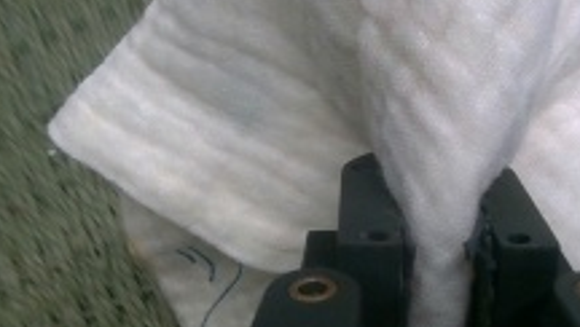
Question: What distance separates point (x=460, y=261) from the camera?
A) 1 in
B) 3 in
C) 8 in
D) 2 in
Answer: B

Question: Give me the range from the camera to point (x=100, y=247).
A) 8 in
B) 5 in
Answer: A

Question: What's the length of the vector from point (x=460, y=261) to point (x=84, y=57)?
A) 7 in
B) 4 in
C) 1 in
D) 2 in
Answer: A

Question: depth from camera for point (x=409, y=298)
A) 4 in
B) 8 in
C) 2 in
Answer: A

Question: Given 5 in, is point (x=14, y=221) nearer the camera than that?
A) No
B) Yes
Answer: A

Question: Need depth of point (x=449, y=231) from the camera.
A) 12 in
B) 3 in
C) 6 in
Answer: B

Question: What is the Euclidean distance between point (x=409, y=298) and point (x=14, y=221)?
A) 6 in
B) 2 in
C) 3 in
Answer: A

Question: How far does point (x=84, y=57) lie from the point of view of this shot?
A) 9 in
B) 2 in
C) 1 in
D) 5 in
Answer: A

